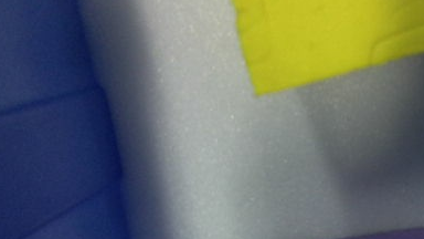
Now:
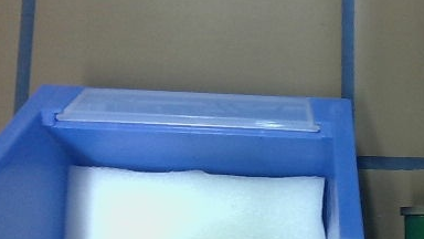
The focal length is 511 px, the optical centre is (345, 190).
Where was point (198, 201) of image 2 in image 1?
out of view
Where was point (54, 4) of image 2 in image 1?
out of view
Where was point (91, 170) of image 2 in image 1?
out of view
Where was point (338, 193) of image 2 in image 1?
out of view
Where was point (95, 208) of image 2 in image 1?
out of view
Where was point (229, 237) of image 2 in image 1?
out of view
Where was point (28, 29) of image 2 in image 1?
out of view
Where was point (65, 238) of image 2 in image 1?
out of view
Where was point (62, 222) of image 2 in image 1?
out of view
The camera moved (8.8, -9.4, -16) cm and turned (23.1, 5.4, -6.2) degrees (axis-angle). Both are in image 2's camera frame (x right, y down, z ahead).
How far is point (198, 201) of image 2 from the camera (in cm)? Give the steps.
In image 1: out of view, so can't triangulate
Depth by eye ~ 34.4 cm
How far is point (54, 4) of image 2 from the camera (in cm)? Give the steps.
In image 1: out of view, so can't triangulate
Depth by eye ~ 38.0 cm
